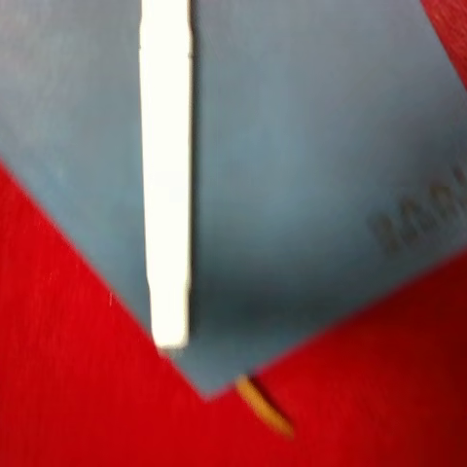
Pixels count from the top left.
1. Current distance from fingertips to the notebook seen at column 317, row 146?
0.124 metres
2. In this picture, the orange ribbon bookmark seen at column 264, row 407 is left of the gripper or right?
right
3. how much do i slide the jaws over and up or down so they're lined up on the pen seen at column 166, row 195
left: 0.017 metres, then up: 0.005 metres
4. How far forward must the end effector still travel before its fingertips draw level with the pen seen at column 166, row 195?
0.104 metres
5. In gripper-forward terms, how far away is the orange ribbon bookmark seen at column 264, row 407 from the tips?
0.115 metres
